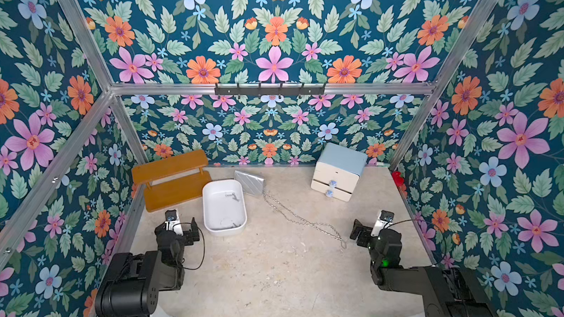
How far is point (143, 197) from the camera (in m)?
1.13
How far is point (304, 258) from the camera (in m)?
0.95
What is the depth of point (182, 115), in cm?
105.6
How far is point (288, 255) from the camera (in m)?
0.94
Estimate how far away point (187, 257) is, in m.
0.95
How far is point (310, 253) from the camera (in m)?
0.95
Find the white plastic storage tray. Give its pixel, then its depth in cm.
(223, 201), 110.1 cm
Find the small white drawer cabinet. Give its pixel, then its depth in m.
(337, 170), 0.995 m
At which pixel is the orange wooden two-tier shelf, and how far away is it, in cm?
(177, 178), 117.1 cm
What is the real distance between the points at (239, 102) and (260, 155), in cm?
28.9
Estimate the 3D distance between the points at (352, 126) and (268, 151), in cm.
37.6
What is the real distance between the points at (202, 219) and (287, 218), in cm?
33.6
